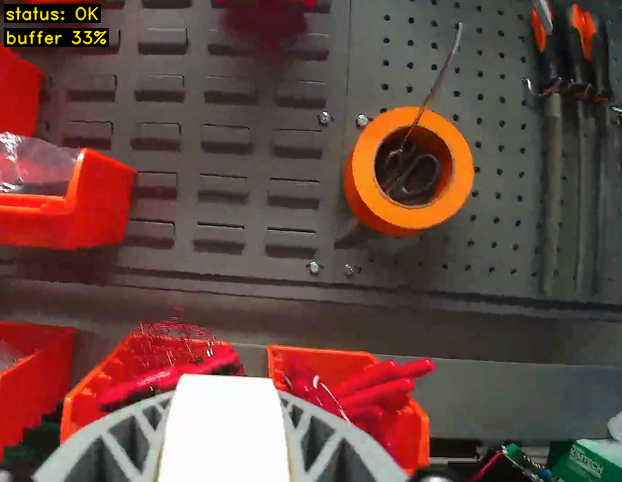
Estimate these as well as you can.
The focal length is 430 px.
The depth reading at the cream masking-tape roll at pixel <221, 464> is 8.3 centimeters.
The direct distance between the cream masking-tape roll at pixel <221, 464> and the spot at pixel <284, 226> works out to 36.8 centimeters.
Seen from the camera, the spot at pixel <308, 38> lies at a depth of 45.0 centimeters.
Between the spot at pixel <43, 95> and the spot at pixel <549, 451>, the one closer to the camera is the spot at pixel <43, 95>.
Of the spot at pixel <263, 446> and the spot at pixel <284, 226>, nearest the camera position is the spot at pixel <263, 446>.
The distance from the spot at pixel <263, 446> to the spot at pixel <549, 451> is 52.2 centimeters.
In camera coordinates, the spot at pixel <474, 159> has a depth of 46.9 centimeters.
